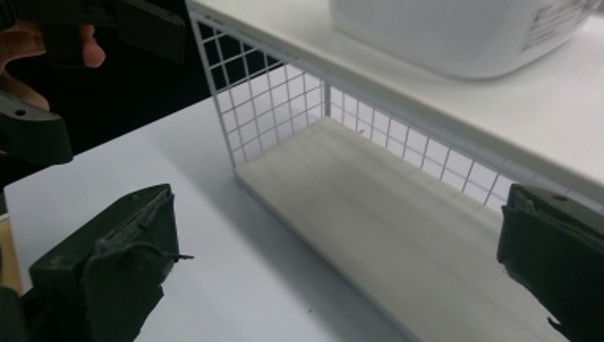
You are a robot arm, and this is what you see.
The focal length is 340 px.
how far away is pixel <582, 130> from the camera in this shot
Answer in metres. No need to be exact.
0.13 m
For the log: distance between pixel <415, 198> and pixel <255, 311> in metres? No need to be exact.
0.19 m
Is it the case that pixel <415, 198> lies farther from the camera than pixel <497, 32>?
yes
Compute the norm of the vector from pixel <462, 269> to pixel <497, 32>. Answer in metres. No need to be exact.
0.22 m
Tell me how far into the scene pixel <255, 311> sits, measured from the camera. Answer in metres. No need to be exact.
0.29 m
